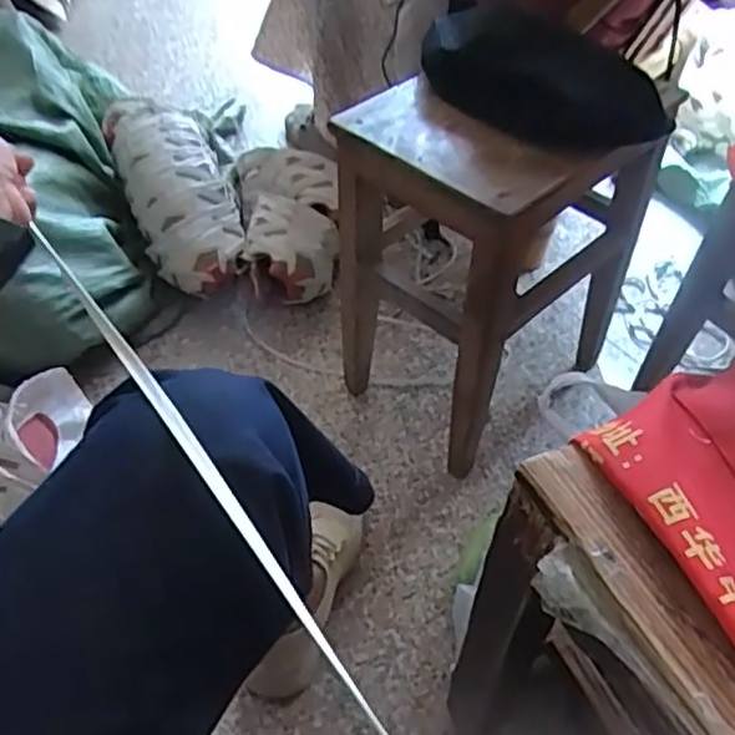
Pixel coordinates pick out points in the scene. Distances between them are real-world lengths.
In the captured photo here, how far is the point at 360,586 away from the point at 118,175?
0.718m

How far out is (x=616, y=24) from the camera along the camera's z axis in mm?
948

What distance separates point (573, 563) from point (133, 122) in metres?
1.085

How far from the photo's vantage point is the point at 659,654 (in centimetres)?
36.5

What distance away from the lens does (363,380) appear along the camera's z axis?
1.024m

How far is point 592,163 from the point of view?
715 millimetres

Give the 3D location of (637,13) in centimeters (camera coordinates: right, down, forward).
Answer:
(33.9, -44.6, 94.4)

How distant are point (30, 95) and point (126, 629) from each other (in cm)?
92.2

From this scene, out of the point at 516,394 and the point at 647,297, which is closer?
the point at 516,394

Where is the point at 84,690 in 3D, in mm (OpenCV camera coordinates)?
(-145, 166, 385)

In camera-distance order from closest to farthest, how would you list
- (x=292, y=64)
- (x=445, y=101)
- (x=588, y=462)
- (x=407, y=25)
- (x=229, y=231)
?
(x=588, y=462) → (x=445, y=101) → (x=407, y=25) → (x=229, y=231) → (x=292, y=64)

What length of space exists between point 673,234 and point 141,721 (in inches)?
47.64

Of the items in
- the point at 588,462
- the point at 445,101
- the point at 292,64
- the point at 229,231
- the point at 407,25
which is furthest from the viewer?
the point at 292,64

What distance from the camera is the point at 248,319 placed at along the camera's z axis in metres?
1.200

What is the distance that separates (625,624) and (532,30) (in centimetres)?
55.6

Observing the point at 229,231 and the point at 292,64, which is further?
the point at 292,64

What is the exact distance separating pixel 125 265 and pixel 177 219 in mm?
104

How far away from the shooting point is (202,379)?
17.92 inches

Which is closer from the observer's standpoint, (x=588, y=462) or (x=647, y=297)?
(x=588, y=462)

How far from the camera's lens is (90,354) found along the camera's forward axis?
1.066 metres

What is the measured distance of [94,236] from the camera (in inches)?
40.93

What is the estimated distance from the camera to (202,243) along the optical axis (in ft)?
3.599

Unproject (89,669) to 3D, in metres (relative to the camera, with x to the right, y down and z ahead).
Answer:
(-0.144, 0.156, 0.387)
